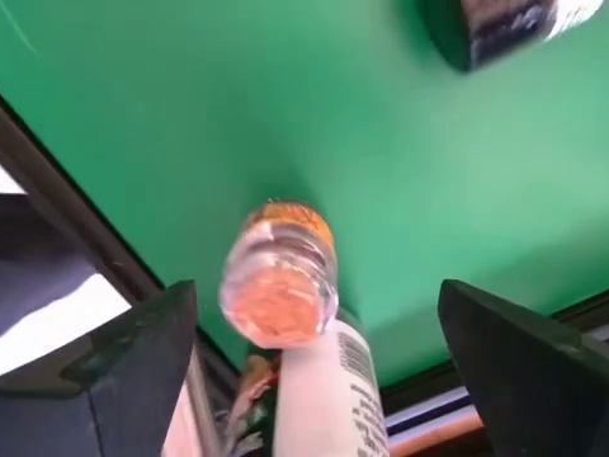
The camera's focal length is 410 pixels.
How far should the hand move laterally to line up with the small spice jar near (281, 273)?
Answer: Just about 1.2 cm left.
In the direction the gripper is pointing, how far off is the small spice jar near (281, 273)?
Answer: Around 2.4 cm to go.
